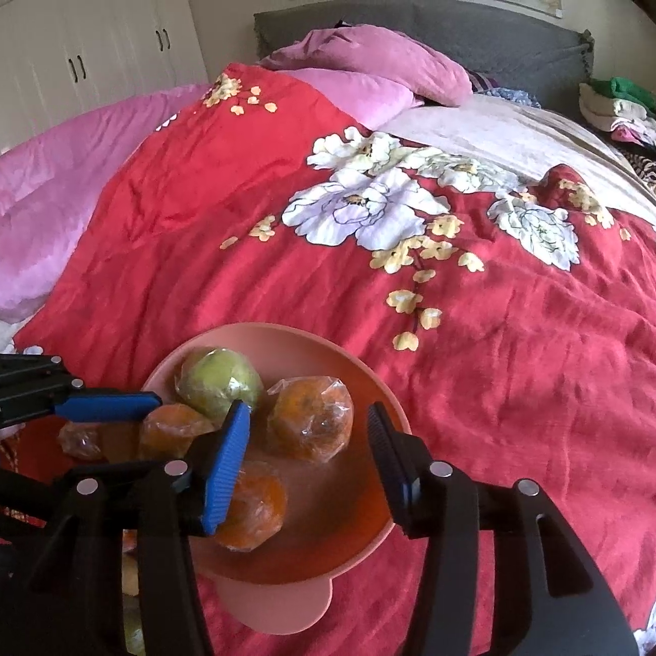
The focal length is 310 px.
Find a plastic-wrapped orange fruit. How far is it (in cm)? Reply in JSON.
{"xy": [312, 424], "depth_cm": 13.2}
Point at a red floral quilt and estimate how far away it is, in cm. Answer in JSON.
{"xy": [538, 363], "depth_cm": 14.8}
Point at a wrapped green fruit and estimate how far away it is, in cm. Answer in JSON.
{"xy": [220, 381], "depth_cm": 15.1}
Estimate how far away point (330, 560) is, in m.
0.101
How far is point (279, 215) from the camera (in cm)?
27.9
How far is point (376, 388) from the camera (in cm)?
14.6
